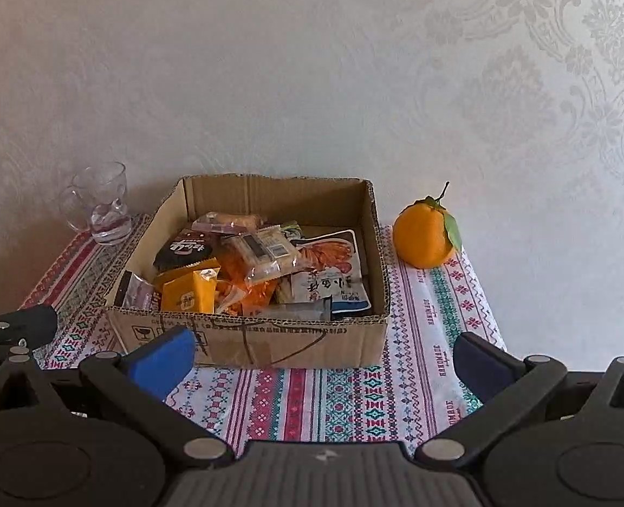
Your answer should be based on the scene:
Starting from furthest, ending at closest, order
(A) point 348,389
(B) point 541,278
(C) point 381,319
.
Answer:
1. (B) point 541,278
2. (A) point 348,389
3. (C) point 381,319

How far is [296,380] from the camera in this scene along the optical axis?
1.140 ft

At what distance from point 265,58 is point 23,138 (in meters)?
0.41

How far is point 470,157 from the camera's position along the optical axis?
506 millimetres

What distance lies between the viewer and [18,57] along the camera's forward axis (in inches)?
16.53

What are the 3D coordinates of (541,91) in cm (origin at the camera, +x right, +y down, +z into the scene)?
(30.7, -21.6, 44.4)

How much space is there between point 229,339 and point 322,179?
10.23 inches

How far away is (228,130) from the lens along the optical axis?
495mm

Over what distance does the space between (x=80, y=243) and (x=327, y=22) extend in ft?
1.46

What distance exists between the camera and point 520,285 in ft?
2.05

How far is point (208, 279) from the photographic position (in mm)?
357

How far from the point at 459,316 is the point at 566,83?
0.35m

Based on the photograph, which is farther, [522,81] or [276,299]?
[522,81]

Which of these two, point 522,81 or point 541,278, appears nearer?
point 522,81

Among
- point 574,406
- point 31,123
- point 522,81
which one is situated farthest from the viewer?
point 31,123

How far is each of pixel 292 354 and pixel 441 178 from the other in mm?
331

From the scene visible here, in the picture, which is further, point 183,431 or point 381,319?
point 381,319

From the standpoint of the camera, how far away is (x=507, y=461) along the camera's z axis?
51 millimetres

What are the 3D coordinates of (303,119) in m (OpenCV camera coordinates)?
(-0.012, -0.168, 0.485)

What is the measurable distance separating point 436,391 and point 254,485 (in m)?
0.32

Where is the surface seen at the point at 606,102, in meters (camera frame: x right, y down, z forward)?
(0.429, -0.218, 0.439)

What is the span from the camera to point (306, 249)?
45.0 cm

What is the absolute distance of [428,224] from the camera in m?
0.46
